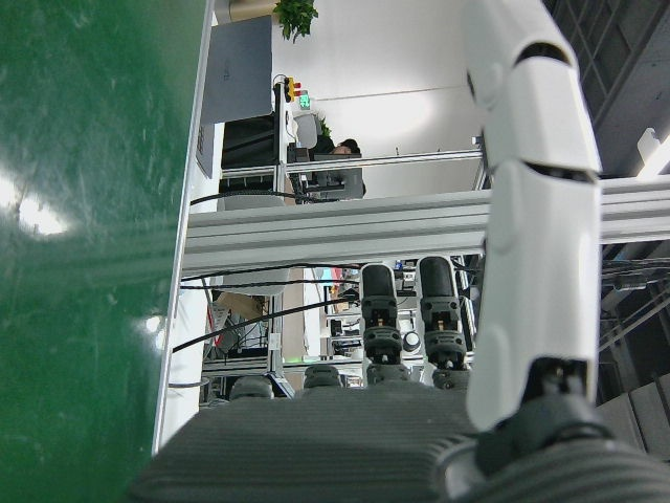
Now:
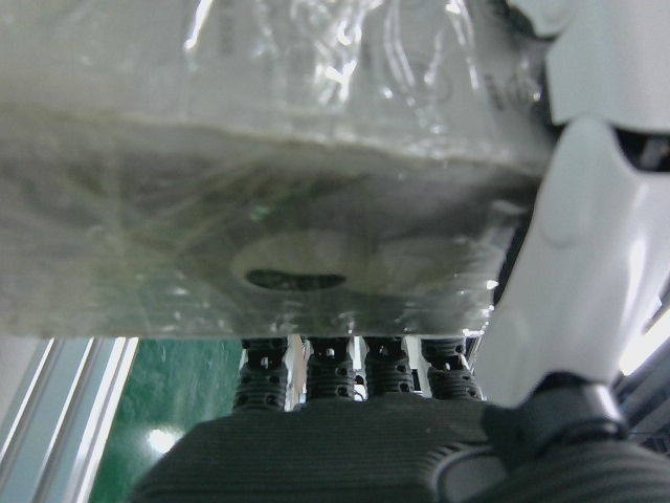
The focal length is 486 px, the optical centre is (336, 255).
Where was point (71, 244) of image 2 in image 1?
out of view
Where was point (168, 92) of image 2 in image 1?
out of view
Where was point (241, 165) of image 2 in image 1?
out of view
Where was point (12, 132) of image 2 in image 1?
out of view
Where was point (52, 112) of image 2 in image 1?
out of view
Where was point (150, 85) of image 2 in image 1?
out of view
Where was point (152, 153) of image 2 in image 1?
out of view
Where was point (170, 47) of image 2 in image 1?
out of view
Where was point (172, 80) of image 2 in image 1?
out of view
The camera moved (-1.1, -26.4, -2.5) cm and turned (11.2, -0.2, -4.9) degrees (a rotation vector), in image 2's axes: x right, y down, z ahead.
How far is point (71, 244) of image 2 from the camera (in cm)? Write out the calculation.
Match in image 1: out of view, so can't triangulate
Depth by eye ≈ 13.4 cm
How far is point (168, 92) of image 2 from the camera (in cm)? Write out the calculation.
Match in image 1: out of view, so can't triangulate
Depth by eye ≈ 10.7 cm
